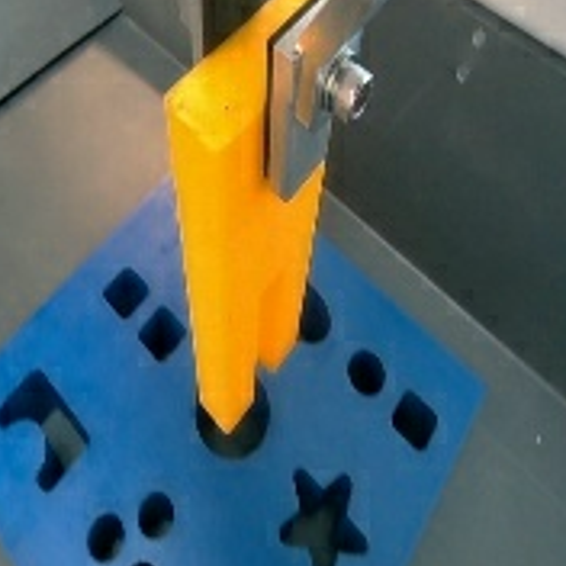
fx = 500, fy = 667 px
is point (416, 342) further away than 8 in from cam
yes
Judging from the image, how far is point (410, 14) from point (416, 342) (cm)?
16.3 cm
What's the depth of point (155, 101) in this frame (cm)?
44.6 cm
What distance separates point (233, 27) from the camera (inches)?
5.3 in
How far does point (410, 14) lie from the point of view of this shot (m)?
0.336 m
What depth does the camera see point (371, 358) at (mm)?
318 mm
